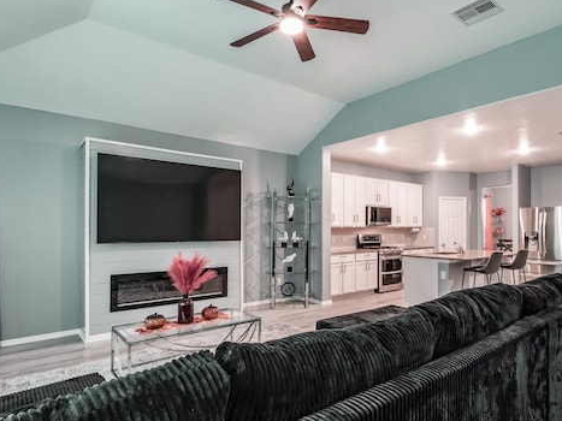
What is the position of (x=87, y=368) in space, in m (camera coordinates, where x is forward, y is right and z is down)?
(3.49, -1.73, 1.43)

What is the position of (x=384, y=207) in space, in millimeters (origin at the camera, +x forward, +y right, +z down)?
(7363, 2109, -56)

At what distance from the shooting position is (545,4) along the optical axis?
117 inches

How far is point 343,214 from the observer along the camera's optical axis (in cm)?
679

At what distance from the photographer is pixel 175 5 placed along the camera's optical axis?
133 inches

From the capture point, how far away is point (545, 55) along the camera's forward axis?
3.40m

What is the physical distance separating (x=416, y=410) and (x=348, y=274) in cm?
560

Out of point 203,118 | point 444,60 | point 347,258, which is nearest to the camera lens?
point 444,60

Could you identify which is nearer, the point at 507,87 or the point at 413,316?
the point at 413,316

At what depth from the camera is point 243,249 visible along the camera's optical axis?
5.93 meters

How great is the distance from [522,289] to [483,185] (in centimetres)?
771

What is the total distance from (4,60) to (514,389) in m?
4.94

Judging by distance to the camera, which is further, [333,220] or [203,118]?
[333,220]

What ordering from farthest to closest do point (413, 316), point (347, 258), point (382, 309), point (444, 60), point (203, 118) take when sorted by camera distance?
point (347, 258) → point (203, 118) → point (444, 60) → point (382, 309) → point (413, 316)

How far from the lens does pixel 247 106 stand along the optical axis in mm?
5293

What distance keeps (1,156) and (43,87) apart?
88cm

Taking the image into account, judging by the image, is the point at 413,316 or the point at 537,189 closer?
the point at 413,316

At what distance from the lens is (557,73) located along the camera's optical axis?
3326mm

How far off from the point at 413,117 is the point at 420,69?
1.88 feet

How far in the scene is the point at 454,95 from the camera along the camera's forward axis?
414 cm

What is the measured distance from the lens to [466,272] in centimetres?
548

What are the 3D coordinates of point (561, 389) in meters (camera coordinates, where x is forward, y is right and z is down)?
(1.76, 1.44, 0.92)

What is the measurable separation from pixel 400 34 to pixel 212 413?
12.3 feet
